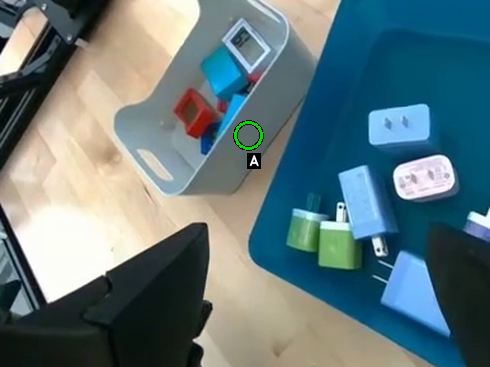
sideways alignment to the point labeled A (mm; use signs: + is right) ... -44
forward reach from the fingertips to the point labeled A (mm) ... 274
